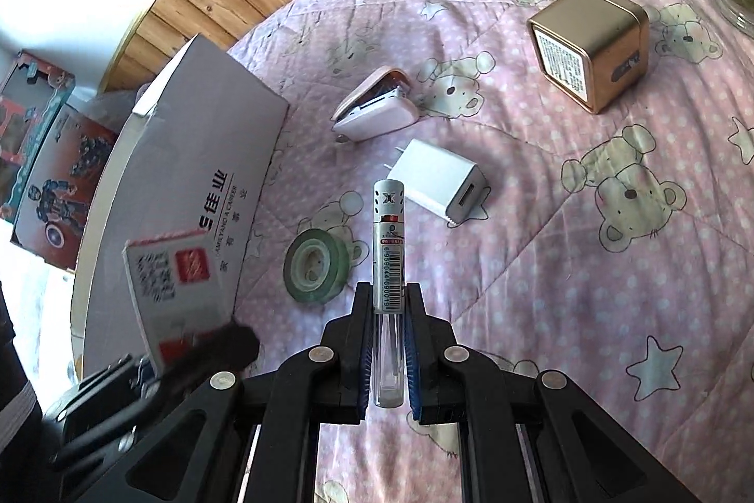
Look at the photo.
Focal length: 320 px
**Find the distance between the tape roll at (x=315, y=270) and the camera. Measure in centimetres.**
Roughly 19 centimetres.

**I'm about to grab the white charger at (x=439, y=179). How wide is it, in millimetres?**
30 millimetres

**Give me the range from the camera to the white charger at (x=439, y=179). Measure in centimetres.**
15 centimetres, roughly.

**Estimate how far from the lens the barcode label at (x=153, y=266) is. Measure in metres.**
Around 0.09 metres.

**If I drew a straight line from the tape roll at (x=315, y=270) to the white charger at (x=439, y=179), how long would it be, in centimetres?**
Just about 9 centimetres.

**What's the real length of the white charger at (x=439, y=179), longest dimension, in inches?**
It's about 2 inches long.

